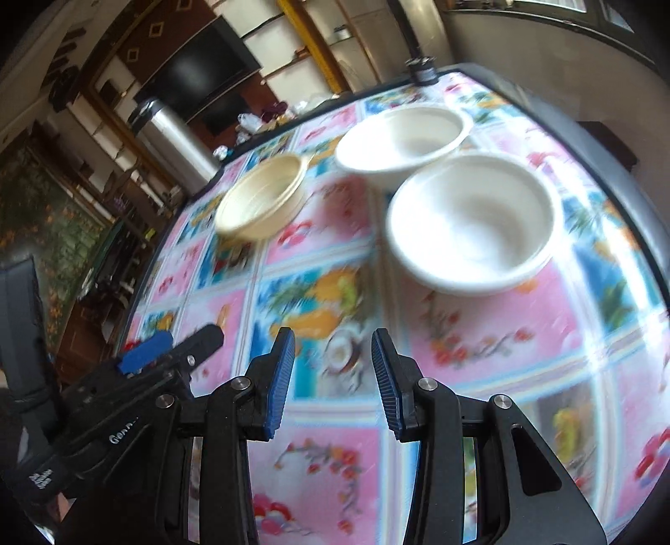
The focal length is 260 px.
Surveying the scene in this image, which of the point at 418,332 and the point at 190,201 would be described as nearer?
the point at 418,332

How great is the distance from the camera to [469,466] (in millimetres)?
109

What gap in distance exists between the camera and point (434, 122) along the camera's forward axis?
246mm

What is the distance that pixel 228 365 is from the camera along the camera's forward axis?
0.24m

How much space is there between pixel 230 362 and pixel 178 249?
33.7 centimetres

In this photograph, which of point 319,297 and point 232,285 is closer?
point 319,297

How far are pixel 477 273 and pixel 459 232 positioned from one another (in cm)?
4.1

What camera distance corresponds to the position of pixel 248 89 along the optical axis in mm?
1801

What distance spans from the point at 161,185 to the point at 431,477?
3299 millimetres

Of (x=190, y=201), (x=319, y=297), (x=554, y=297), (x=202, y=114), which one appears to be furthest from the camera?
(x=202, y=114)

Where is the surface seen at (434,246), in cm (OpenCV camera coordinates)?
(8.1, -2.2, 19.1)

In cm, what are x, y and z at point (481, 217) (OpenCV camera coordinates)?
(12.4, -4.7, 18.6)

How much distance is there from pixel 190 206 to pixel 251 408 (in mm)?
660

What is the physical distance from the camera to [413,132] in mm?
277

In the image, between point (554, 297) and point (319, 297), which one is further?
point (319, 297)

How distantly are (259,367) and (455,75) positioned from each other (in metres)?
0.62

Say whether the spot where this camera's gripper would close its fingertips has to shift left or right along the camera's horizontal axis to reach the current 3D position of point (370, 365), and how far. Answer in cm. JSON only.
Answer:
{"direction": "right", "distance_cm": 2.7}

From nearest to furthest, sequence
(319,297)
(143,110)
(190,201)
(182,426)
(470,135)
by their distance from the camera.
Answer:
(182,426)
(319,297)
(470,135)
(143,110)
(190,201)

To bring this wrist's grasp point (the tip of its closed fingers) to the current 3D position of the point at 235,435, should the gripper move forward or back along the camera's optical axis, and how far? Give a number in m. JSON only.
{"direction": "back", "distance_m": 0.073}

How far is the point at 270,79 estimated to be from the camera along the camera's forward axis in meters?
1.77

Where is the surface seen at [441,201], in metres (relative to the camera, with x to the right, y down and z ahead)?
(0.089, -0.059, 0.191)

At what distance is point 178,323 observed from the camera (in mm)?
322

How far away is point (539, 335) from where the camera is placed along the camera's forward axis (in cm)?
12.6

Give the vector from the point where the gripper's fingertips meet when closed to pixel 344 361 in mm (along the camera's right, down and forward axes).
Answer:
(8, 29, 59)

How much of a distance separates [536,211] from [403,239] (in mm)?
104

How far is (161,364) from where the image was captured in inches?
4.13

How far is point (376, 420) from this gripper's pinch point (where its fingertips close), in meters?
0.07
